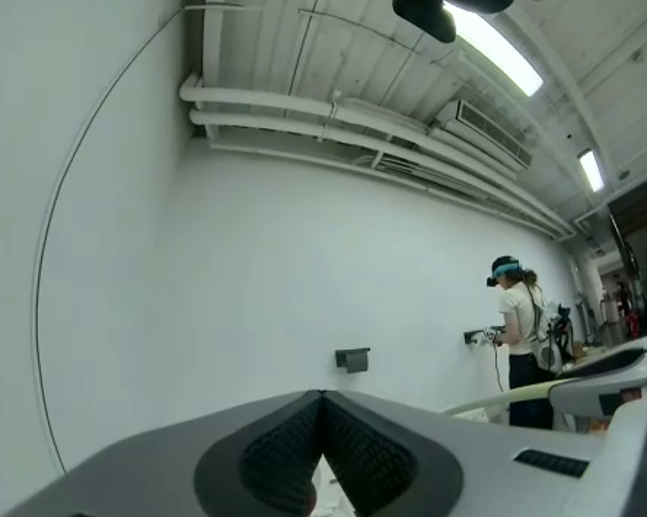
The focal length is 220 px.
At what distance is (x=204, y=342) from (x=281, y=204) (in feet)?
3.05

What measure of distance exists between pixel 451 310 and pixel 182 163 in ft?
7.11

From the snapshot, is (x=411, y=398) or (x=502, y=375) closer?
(x=411, y=398)

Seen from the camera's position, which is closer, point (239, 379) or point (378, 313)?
point (239, 379)

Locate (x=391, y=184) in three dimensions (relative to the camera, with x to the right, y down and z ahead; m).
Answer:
(0.580, -0.650, 1.831)

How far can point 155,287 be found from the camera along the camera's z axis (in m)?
0.96

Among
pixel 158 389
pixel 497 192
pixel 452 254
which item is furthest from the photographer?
pixel 497 192

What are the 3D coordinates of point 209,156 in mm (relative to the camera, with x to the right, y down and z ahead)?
(-795, -729, 1397)

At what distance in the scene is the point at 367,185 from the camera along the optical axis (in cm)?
172.2

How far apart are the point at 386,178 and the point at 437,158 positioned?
48.7cm

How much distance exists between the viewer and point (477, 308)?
1.56m

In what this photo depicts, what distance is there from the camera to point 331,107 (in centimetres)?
121.6

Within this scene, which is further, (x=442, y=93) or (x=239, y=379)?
(x=442, y=93)

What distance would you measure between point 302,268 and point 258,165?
32.55 inches

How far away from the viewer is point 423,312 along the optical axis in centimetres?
137.9

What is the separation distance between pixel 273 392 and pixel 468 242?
6.709ft

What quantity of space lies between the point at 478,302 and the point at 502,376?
2.220 feet

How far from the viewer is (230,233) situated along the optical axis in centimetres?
121.1

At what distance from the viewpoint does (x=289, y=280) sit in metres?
1.20

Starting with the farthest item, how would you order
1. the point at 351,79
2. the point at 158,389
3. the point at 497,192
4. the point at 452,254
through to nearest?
the point at 497,192 > the point at 452,254 > the point at 351,79 > the point at 158,389

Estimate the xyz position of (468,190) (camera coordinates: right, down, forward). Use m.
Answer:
(1.541, -0.766, 2.084)

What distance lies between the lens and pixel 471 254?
181.9cm

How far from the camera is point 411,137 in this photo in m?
1.44
